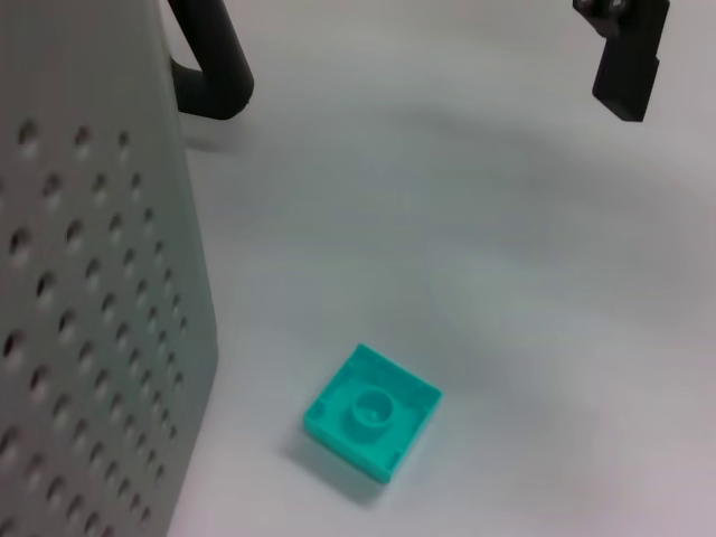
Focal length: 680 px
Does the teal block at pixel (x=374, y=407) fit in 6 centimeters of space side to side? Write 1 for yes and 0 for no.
1

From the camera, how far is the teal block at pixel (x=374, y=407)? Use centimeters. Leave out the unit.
21.1

